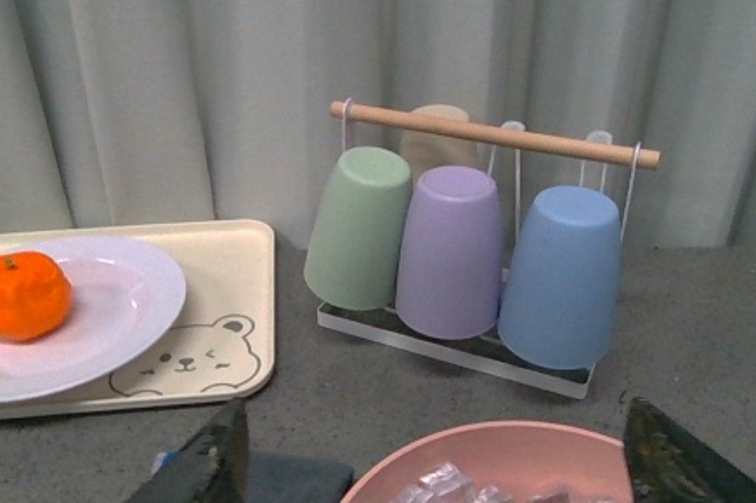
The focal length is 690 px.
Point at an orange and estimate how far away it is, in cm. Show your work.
Position in the image: (21, 293)
Endpoints: (21, 252), (21, 340)
Apparent size = 340 - 252 = 88 px
Physical size: about 7.2 cm
Depth = focal length * physical size / apparent size = 690 * 7.2 / 88 = 56.5 cm
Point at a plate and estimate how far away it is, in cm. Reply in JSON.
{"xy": [129, 285], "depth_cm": 62.5}
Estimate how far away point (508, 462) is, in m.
0.357
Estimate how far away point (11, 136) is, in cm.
64.0
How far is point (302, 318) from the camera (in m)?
0.607
